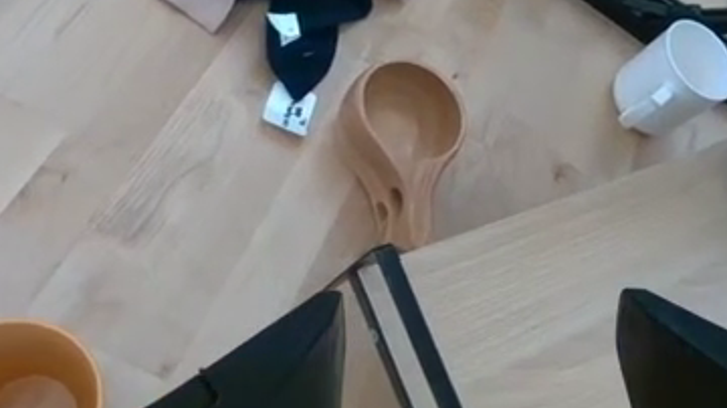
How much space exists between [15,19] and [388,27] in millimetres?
289

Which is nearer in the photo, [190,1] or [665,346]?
[665,346]

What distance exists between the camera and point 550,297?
1.223 ft

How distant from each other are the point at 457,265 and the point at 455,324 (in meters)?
0.033

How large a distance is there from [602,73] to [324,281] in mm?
382

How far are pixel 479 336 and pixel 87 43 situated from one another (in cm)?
34.9

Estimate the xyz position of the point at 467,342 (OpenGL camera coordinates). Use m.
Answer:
(0.056, -0.074, -0.344)

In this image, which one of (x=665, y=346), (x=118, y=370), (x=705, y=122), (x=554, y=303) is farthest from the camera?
(x=705, y=122)

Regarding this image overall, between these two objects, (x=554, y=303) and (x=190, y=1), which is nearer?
(x=554, y=303)

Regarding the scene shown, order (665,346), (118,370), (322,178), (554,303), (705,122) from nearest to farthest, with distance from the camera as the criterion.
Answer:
(665,346), (554,303), (118,370), (322,178), (705,122)

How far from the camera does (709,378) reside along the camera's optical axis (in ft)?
0.244

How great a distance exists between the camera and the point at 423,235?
45.6 centimetres

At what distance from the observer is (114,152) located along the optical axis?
46.8 centimetres

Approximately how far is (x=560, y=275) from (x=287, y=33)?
0.907 ft

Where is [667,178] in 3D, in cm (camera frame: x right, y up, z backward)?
(21.4, 1.8, -44.1)

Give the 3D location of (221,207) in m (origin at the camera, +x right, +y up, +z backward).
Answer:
(-0.100, -0.002, -0.480)

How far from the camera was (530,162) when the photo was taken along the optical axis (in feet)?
1.934

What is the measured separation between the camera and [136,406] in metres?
0.417

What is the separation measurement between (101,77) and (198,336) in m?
0.197

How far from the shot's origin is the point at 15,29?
1.558 feet

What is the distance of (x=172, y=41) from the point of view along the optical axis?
1.681ft

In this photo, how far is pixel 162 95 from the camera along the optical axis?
49.4 centimetres

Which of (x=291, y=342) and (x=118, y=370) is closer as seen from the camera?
(x=291, y=342)
